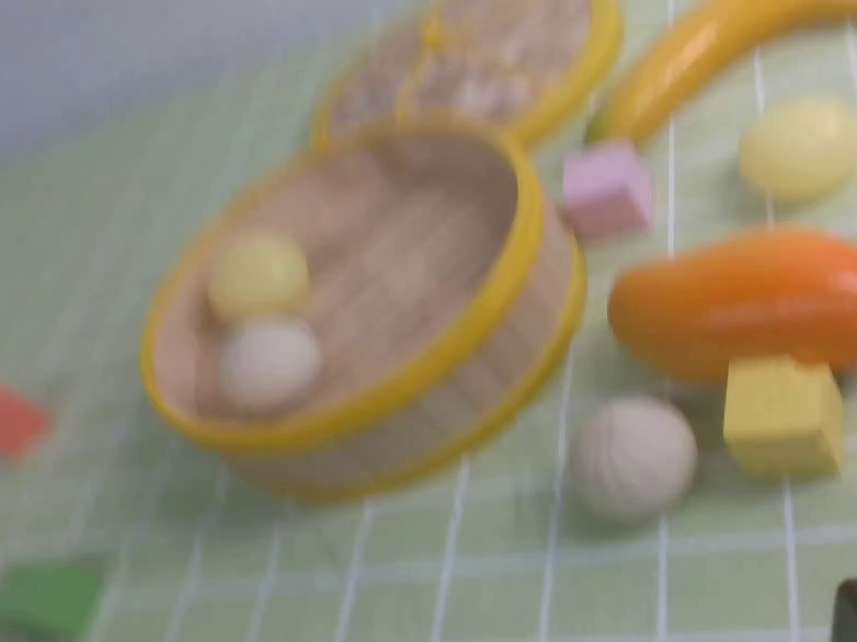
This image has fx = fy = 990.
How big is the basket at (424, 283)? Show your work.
Physical size ≈ 21.6 cm
Opposite edges: (177, 429), (551, 205)
Apparent size = sqrt((551 - 177)^2 + (429 - 205)^2) = 436 px
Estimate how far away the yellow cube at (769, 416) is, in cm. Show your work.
Physical size ≈ 4.7 cm
Opposite edges: (723, 416), (843, 416)
Apparent size = 843 - 723 = 120 px
Distance = focal length * physical size / apparent size = 990 * 4.7 / 120 = 38.8 cm
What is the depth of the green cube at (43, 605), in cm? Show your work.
Physical size ≈ 4.3 cm
Opposite edges: (34, 637), (58, 561)
Apparent size = sqrt((58 - 34)^2 + (637 - 561)^2) = 80 px
Distance = focal length * physical size / apparent size = 990 * 4.3 / 80 = 53.2 cm
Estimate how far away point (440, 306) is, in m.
0.545
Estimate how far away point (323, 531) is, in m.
0.522
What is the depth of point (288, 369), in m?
0.534
